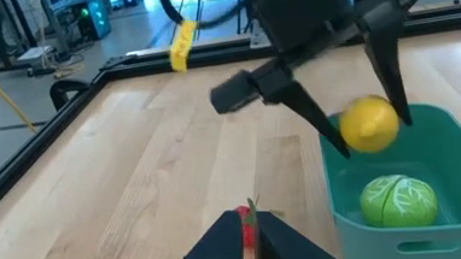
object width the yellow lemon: 1.6 inches
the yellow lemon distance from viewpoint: 10.5 inches
